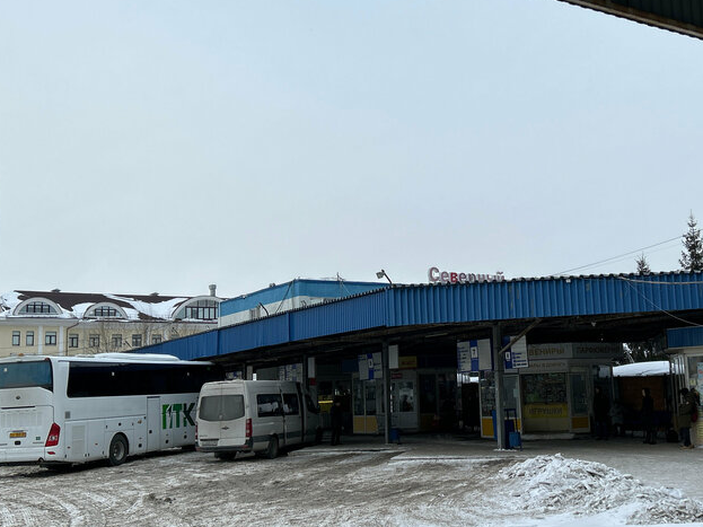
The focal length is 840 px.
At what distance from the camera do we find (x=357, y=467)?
21.1 m

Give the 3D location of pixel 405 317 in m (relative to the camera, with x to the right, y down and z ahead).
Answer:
(1.60, 1.58, 24.20)

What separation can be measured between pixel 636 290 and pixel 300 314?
12270mm

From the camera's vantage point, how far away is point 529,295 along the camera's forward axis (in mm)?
23390

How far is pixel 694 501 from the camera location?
10875 millimetres

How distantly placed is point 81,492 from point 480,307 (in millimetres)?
11296

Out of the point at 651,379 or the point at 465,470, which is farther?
the point at 651,379

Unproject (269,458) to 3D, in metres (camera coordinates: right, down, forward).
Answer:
(-2.42, 5.84, 25.27)

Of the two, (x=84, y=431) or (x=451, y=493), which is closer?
(x=451, y=493)

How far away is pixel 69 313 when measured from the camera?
81.2m

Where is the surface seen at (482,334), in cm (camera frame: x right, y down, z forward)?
(451, 245, 2840)

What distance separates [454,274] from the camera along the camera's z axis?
3689 cm

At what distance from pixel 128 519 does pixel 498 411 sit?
12.5 meters

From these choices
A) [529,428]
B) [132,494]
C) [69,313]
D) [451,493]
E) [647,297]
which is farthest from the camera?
[69,313]

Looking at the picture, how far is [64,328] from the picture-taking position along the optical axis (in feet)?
260

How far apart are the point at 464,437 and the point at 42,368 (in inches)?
608

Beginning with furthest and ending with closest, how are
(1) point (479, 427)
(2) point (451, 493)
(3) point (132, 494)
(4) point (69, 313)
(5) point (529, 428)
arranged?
(4) point (69, 313), (1) point (479, 427), (5) point (529, 428), (3) point (132, 494), (2) point (451, 493)

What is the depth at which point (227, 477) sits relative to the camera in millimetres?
20378

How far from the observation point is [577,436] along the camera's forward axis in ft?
93.6

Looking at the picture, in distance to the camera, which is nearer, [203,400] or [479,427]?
[203,400]

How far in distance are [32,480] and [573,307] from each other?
15.2 m

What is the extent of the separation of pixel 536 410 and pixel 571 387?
147cm

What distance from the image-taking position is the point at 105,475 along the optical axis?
73.8ft
